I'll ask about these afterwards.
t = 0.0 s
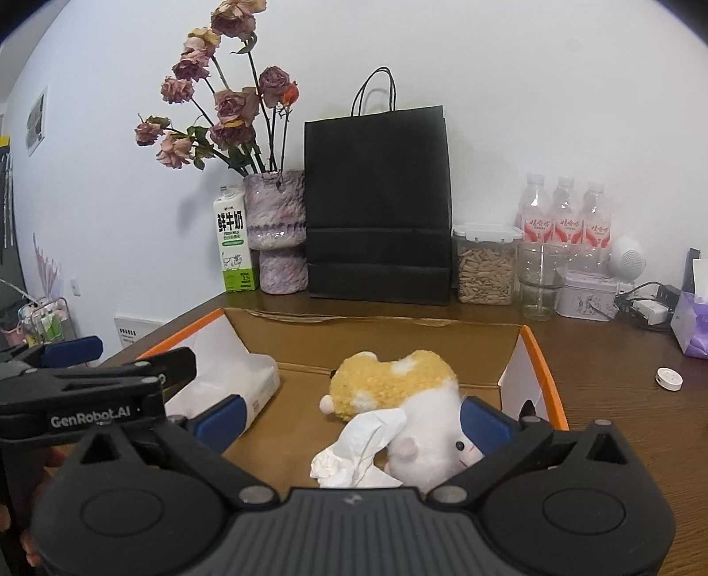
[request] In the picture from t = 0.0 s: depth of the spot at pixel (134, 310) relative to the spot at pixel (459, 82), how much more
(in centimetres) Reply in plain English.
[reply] By about 54.8 cm.
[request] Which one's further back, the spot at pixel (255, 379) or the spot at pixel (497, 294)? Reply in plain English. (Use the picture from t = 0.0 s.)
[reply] The spot at pixel (497, 294), by depth.
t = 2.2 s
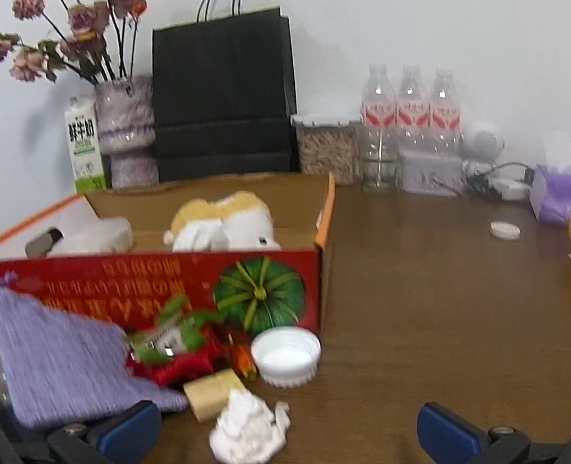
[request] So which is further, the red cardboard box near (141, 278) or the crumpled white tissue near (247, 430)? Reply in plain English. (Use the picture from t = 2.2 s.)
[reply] My answer is the red cardboard box.
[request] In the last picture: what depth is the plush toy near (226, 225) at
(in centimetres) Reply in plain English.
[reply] The camera is 35.8 cm from the plush toy near (226, 225).
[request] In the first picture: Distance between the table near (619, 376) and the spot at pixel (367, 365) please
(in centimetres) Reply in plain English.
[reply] Roughly 30.4 cm.
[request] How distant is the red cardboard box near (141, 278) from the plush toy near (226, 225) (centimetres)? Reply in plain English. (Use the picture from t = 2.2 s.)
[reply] Straight line: 11.9 cm.
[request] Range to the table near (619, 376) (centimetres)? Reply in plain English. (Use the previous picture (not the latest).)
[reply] Roughly 29.3 cm from the viewpoint.
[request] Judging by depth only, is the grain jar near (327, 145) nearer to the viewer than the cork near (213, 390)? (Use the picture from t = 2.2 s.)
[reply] no
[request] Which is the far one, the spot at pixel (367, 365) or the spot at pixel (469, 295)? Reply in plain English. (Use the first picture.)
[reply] My answer is the spot at pixel (469, 295).
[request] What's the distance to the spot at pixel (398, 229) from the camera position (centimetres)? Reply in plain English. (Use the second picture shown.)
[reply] 47.5 cm.
